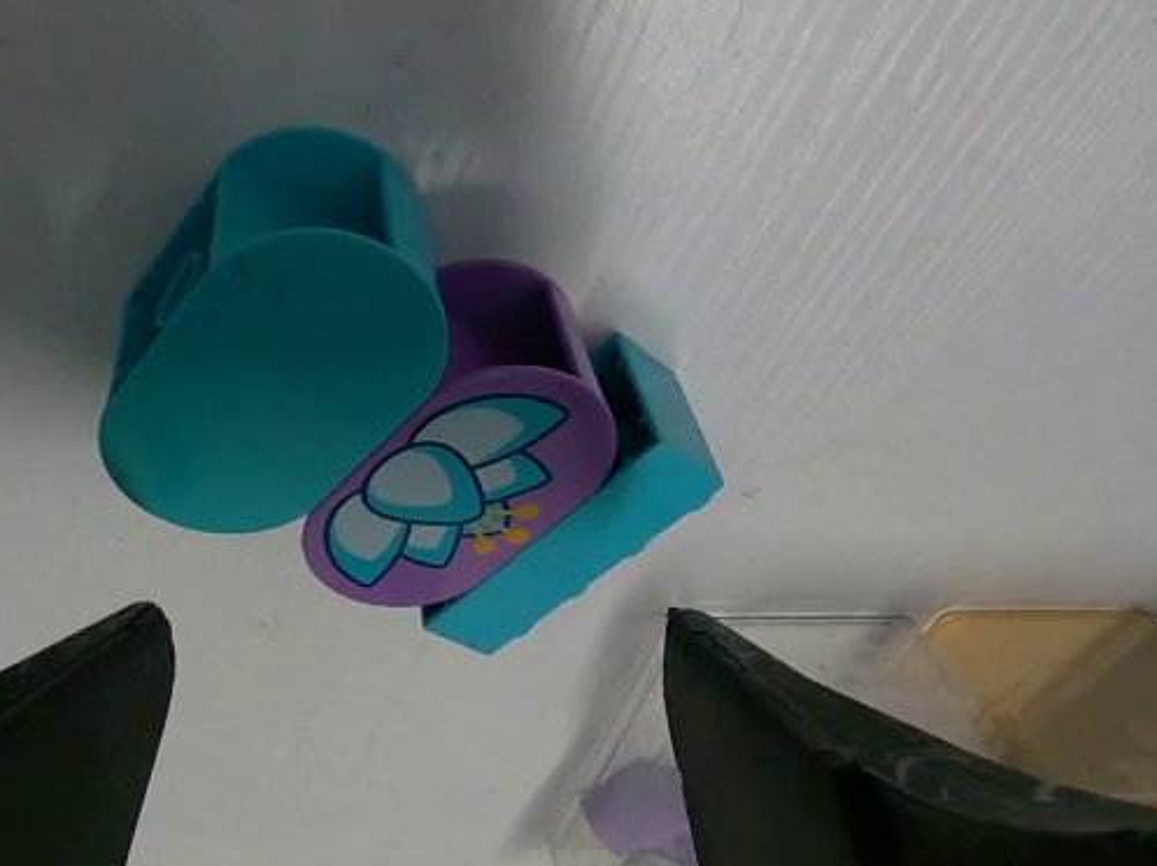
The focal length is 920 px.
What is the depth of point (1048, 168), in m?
0.164
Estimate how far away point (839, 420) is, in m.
0.205
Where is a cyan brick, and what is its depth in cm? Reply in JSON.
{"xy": [604, 527], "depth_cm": 17.2}
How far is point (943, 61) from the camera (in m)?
0.147
